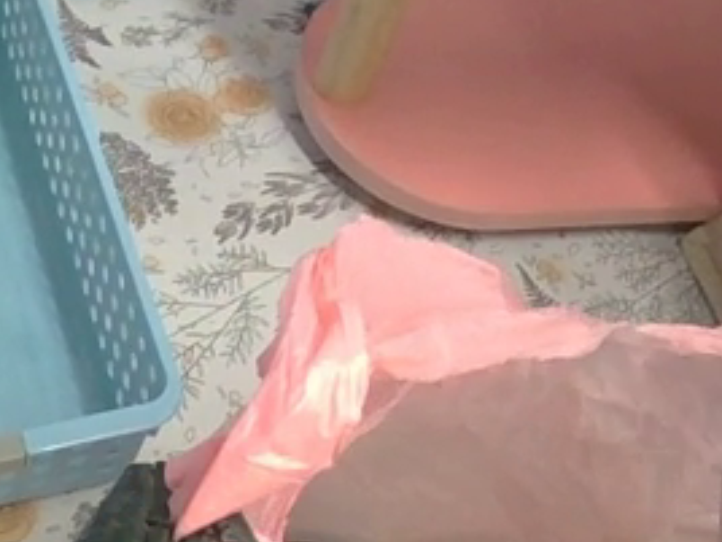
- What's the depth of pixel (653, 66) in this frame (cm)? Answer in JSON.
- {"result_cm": 71.9}
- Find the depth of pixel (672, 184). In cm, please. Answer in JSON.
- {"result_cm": 66.7}
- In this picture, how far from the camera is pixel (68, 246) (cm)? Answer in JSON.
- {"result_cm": 53.3}
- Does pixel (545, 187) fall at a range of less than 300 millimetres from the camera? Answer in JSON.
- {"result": false}
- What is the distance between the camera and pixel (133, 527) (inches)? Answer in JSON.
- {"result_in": 4.5}
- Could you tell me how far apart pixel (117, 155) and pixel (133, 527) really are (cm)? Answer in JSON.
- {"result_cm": 50.6}
